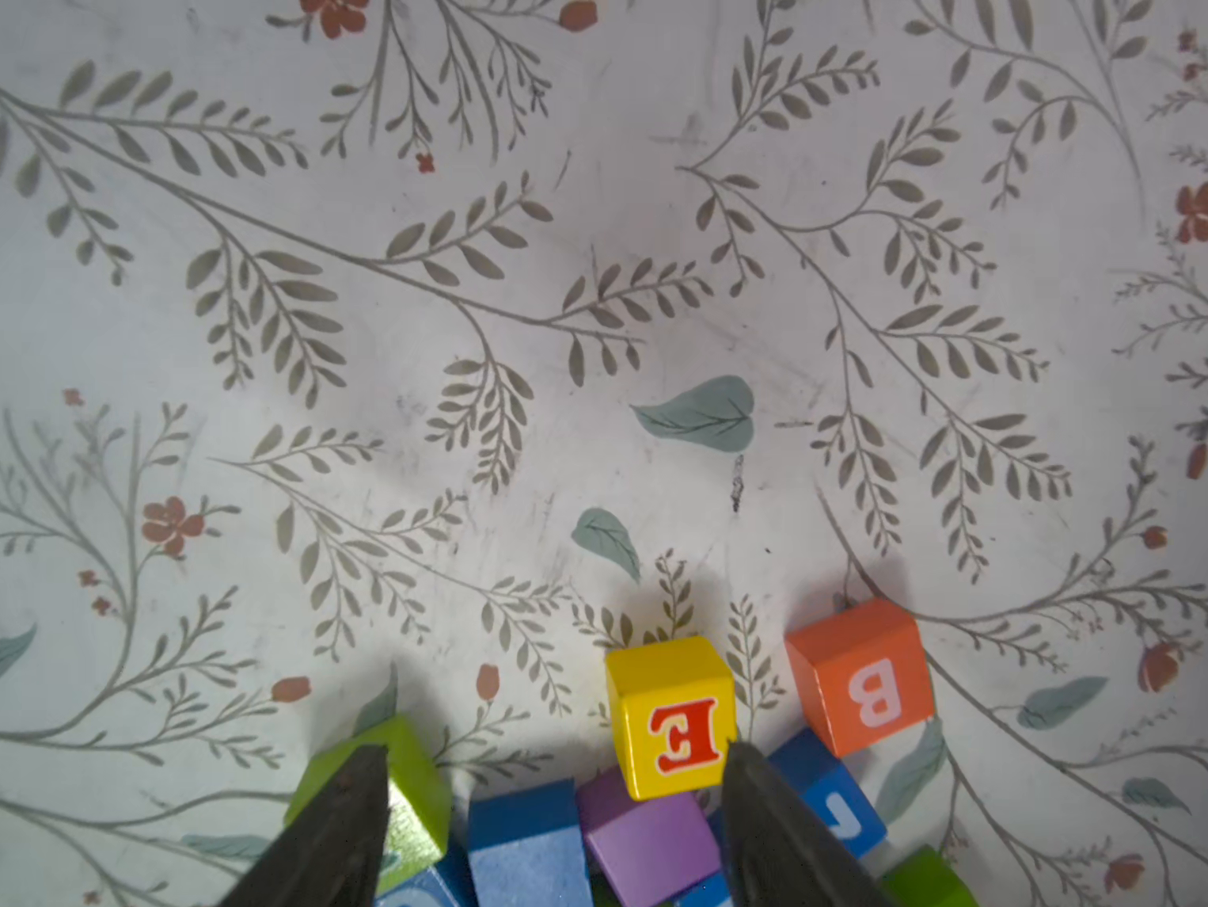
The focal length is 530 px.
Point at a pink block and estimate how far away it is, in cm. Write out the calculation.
Pixel: (654, 849)
Endpoints: (595, 857), (696, 805)
Size in the image = √((696 - 595)² + (857 - 805)²) = 114 px
Actual size ≈ 3.0 cm
Distance = focal length · actual size / size in the image = 530 · 3.0 / 114 = 13.9 cm
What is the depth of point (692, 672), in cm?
13.4
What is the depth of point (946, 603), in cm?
15.8
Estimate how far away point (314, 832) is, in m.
0.072
